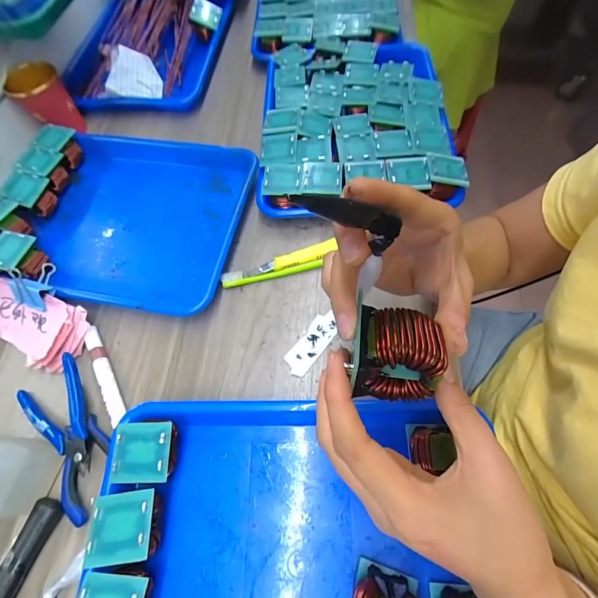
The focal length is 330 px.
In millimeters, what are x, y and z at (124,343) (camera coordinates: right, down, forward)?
(-193, 49, 366)

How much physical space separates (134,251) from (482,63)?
3.674 feet

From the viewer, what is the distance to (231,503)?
0.290 metres

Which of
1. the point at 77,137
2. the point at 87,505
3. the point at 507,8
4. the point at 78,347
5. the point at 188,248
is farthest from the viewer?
the point at 507,8

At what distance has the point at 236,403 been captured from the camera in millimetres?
302

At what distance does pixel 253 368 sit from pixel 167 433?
0.101 m

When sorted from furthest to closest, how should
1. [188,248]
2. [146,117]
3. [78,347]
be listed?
1. [146,117]
2. [188,248]
3. [78,347]

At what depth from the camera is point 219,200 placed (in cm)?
45.1

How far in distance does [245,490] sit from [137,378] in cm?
15.9

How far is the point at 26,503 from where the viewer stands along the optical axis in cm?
28.6

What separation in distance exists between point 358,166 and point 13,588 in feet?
1.660

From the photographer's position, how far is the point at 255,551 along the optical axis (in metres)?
0.275

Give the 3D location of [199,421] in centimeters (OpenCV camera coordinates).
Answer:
(-9.3, 11.5, 31.0)

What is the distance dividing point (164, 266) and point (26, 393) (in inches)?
7.57

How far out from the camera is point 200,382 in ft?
1.122

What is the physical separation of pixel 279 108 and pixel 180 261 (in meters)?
0.247

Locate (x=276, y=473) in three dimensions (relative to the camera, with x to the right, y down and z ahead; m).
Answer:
(-0.021, 0.157, 0.298)

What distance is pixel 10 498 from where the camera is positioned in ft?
0.890

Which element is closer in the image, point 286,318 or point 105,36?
point 286,318

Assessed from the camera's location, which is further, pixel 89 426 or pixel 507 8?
pixel 507 8

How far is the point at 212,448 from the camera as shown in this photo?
1.011ft

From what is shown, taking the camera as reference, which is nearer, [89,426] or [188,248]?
[89,426]

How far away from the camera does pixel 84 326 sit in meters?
0.358
